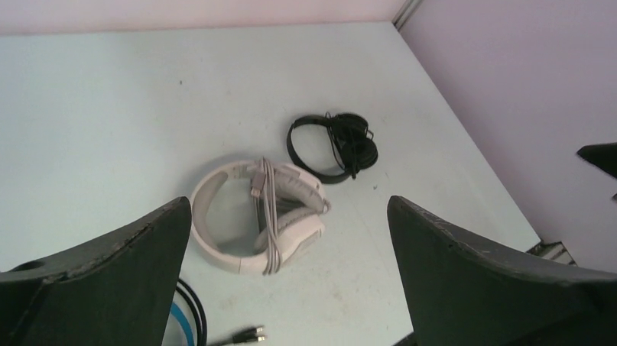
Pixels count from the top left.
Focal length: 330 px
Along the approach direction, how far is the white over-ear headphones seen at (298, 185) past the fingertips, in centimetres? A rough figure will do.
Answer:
Approx. 20 cm.
